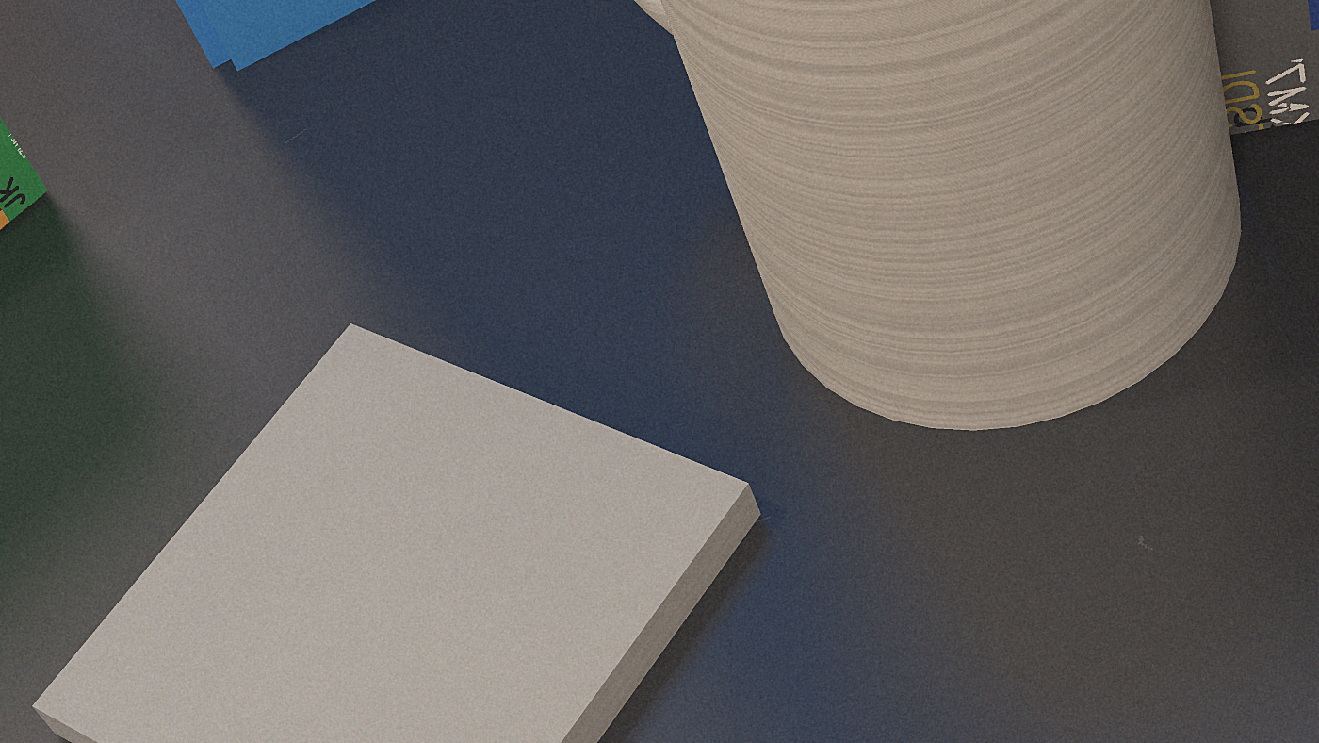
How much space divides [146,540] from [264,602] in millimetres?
32

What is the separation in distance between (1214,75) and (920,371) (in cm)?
5.5

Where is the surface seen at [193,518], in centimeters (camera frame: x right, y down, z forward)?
(-6.7, 2.1, 38.2)

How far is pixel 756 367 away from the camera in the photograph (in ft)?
1.252

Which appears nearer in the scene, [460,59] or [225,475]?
[225,475]

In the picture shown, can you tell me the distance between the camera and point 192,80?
1.495 feet

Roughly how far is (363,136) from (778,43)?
137mm

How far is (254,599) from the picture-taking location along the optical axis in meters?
0.370

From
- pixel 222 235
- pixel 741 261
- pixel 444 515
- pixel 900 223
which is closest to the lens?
pixel 900 223

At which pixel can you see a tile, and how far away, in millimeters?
[409, 572], 365 millimeters

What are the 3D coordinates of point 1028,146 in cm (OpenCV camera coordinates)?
(4.5, -2.7, 32.3)

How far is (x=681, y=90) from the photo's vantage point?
0.422 metres

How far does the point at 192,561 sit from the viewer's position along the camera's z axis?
37.7 cm

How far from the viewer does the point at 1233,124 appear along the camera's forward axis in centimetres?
38.2

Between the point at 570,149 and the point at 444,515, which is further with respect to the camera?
the point at 570,149

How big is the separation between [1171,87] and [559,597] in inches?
4.11

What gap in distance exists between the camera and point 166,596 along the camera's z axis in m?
0.374

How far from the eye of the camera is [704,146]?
413mm
